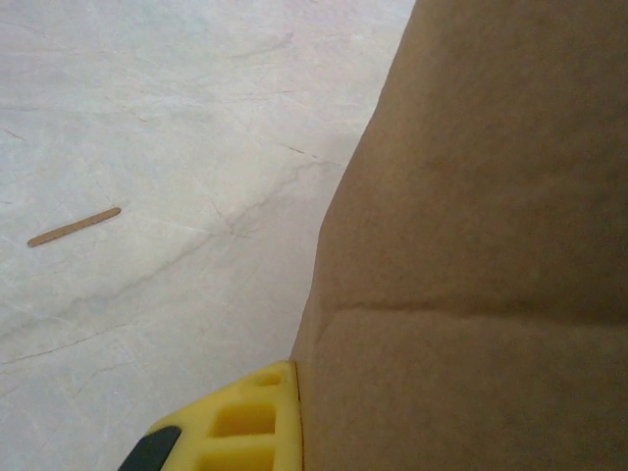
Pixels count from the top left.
Distance, the cardboard wall at pixel (471, 245) to the thin wooden stick at pixel (74, 227) in cm? Roughly is fine. Reply in plain English. ~18 centimetres
Say how far the point at (225, 241) is from the point at (319, 76). [cm] Roughly is fine. Reply in plain English. It comes to 16 centimetres.
Distance of the point at (276, 178) from the lens in cm? Roughly is fine. Reply in plain English. The point at (276, 178) sits about 21 centimetres away.
What distance is the thin wooden stick at pixel (74, 227) from the camera at in cm? Roughly is fine. Reply in plain English. 17 centimetres or so.
How much distance lies between the point at (276, 178) and the point at (116, 331), point to point in cm? Roughly is fine. Reply in plain English. Somewhere around 11 centimetres.
Camera-wise, the point at (373, 342) or the point at (116, 331), which is closer? Reply in plain English. The point at (373, 342).
